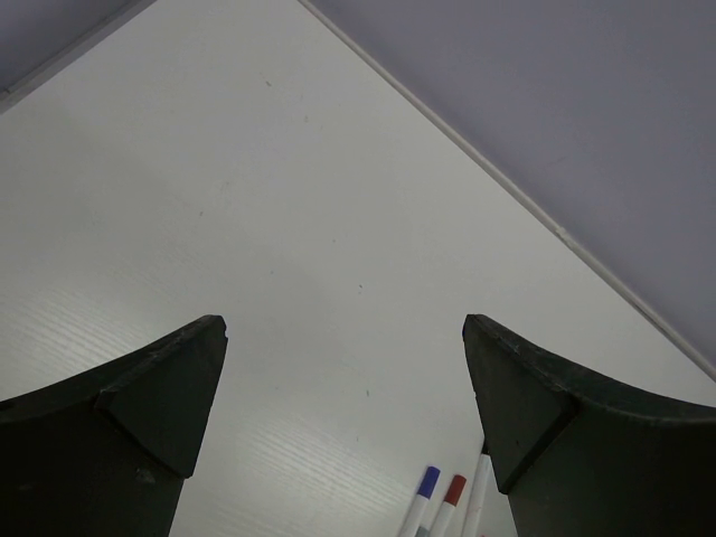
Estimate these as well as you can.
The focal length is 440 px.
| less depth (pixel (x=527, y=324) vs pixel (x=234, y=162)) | Pixel (x=234, y=162). |
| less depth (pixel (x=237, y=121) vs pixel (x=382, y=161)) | Pixel (x=237, y=121). |
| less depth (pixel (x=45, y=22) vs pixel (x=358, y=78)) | Pixel (x=45, y=22). |
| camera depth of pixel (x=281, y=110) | 46.9 centimeters. |
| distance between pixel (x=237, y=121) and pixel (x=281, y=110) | 5.4 centimeters. |
